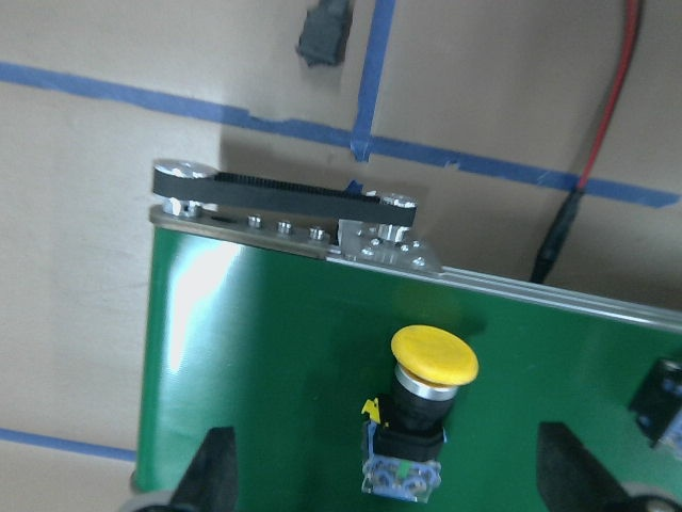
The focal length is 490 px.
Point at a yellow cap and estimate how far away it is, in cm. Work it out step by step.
Pixel: (427, 351)
Endpoints: (393, 337), (477, 374)
Apparent span = sqrt((477 - 393)**2 + (374 - 337)**2) = 92 px
Physical span ~ 4.0 cm
Depth = focal length * physical span / apparent span = 490 * 4.0 / 92 = 21.3 cm
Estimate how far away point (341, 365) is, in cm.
23.5
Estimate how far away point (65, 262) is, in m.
0.298
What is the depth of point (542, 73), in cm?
26.0
